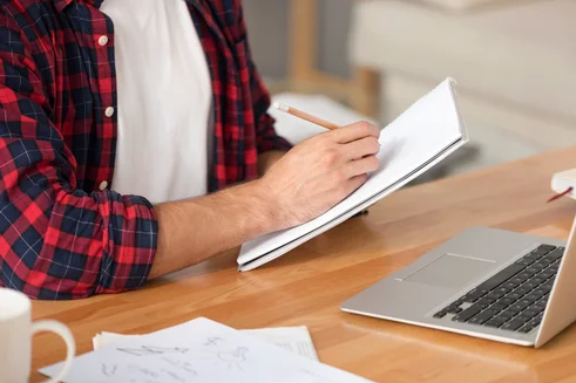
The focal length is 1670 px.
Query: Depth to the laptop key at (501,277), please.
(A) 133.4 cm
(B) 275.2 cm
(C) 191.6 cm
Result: C
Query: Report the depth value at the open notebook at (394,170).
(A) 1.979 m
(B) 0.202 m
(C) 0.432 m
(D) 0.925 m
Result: A
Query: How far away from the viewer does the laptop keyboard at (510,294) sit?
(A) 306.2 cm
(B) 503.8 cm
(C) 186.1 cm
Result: C
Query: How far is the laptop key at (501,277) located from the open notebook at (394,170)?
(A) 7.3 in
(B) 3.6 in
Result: A
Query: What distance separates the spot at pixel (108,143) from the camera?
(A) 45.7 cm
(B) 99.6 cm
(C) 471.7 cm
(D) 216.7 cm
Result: D
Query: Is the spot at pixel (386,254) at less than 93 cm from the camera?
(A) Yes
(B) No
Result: B
